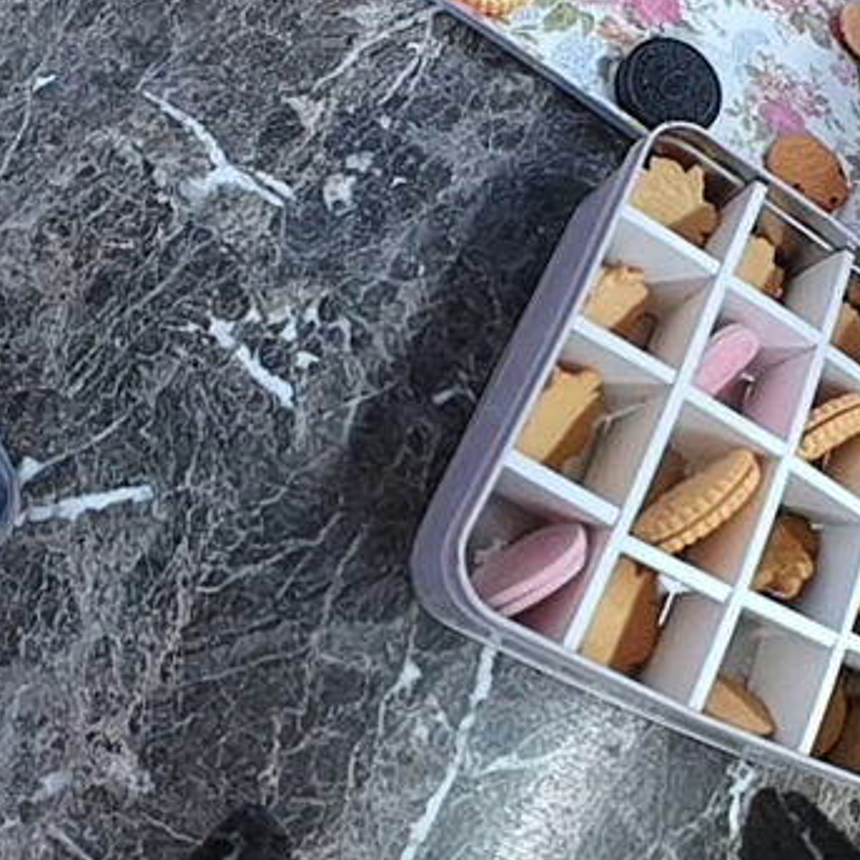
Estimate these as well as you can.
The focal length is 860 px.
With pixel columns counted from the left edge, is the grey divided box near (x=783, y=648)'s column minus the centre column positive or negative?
positive
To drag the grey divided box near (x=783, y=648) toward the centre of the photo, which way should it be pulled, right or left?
left
